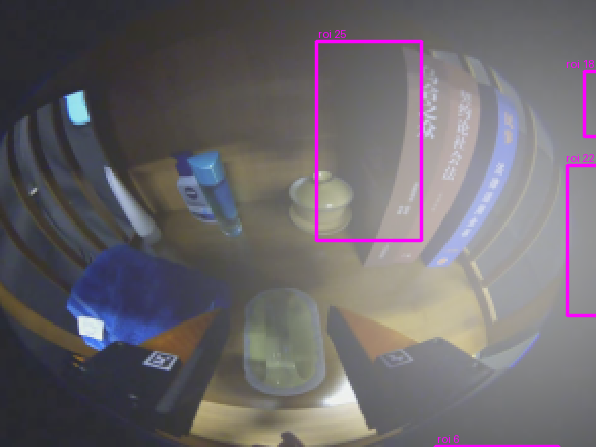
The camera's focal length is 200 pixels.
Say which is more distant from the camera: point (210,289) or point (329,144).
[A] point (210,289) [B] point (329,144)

B

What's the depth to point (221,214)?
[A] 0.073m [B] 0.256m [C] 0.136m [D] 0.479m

B

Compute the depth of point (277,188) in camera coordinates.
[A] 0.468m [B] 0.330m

B

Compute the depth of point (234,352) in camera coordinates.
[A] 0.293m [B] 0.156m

B

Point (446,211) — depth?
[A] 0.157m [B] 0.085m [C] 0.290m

A

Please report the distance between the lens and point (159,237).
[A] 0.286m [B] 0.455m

A

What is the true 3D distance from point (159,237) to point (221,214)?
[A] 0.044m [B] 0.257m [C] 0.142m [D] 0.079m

C

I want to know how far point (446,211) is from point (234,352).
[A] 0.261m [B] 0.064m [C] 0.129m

A

